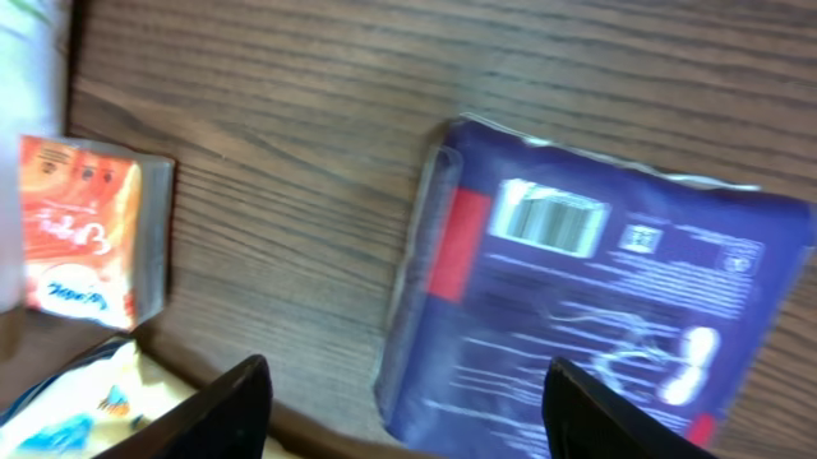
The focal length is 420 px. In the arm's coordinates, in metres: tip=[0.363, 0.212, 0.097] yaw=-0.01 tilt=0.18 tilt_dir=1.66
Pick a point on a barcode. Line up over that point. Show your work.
Barcode: at (552, 218)
Going straight down, the gripper lands at: (408, 285)
Gap right in the picture ≈ 0.046 m
Gap up in the picture ≈ 0.027 m
Picture right, in the arm's axes = (cos(yaw), sin(yaw)) = (cos(-0.01), sin(-0.01)) = (1.000, -0.010)
Picture up, in the arm's axes = (-sin(yaw), cos(yaw)) = (0.010, 1.000)
Move = gap right × picture right + gap up × picture up = 0.046 × (1.000, -0.010) + 0.027 × (0.010, 1.000) = (0.046, 0.027) m
New position = tip + move = (0.363, 0.212) + (0.046, 0.027) = (0.409, 0.239) m
Distance to move = √(0.046² + 0.027²) = 0.053 m
Lined up to begin with (within 0.02 m)? 0.053 ≥ 0.02, so no
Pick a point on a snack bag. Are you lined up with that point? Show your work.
Snack bag: at (95, 186)
Going straight down, the gripper lands at: (408, 285)
Gap right in the picture ≈ -0.123 m
Gap up in the picture ≈ 0.033 m
Picture right, in the arm's axes = (cos(yaw), sin(yaw)) = (cos(-0.01), sin(-0.01)) = (1.000, -0.010)
Picture up, in the arm's axes = (-sin(yaw), cos(yaw)) = (0.010, 1.000)
Move = gap right × picture right + gap up × picture up = -0.123 × (1.000, -0.010) + 0.033 × (0.010, 1.000) = (-0.123, 0.034) m
New position = tip + move = (0.363, 0.212) + (-0.123, 0.034) = (0.240, 0.246) m
Distance to move = √((-0.123)² + 0.034²) = 0.128 m
Lined up (within 0.02 m)? 0.128 ≥ 0.02, so no
